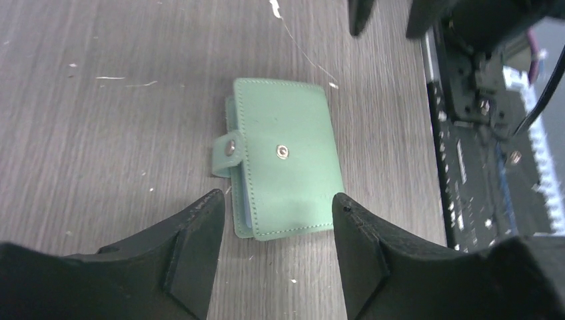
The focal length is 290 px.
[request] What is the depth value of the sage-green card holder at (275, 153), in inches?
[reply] 7.2 inches
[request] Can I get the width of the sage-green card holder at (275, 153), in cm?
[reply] 8.7 centimeters
